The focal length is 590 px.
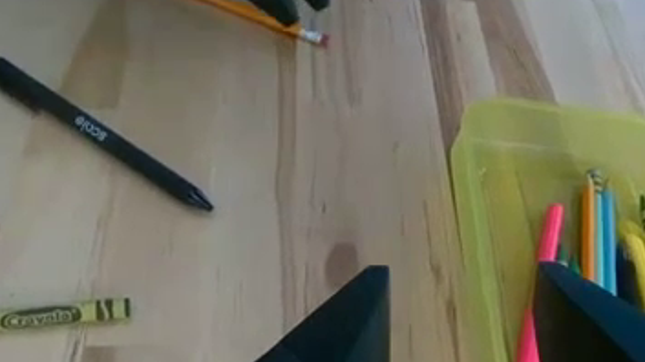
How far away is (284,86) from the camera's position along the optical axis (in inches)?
14.13

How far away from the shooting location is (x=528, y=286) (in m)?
0.309

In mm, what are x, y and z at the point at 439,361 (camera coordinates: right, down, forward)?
(57, 87, 279)

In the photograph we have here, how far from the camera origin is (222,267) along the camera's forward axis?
0.291m

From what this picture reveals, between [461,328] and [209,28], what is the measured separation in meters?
0.233

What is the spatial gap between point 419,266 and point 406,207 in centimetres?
3.5

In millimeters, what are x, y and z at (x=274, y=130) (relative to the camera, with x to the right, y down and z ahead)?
(-25, -28, 341)

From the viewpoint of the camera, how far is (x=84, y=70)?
1.127 feet

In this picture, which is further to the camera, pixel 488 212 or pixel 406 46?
pixel 406 46

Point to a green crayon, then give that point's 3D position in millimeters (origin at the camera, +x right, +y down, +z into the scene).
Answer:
(2, 320), at (-129, 57, 260)

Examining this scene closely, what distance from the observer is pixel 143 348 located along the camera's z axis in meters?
0.266

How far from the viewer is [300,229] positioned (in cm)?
30.8

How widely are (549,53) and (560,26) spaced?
37mm

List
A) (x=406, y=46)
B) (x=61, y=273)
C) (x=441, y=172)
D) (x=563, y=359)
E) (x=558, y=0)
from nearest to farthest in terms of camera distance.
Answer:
(x=563, y=359) → (x=61, y=273) → (x=441, y=172) → (x=406, y=46) → (x=558, y=0)

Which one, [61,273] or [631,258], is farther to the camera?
[631,258]

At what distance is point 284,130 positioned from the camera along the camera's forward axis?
13.45 inches

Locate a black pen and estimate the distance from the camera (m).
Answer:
(94, 130), 0.315 m

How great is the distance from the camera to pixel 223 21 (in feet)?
1.252

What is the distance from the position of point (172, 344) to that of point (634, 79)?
0.367 meters
